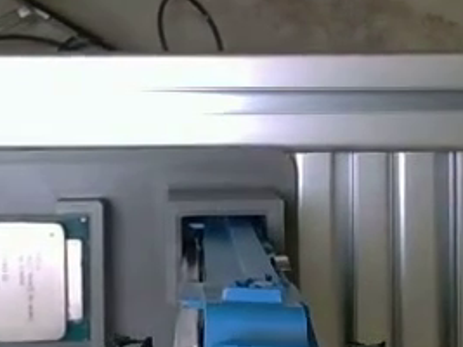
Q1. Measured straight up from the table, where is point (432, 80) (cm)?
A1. 0.0 centimeters

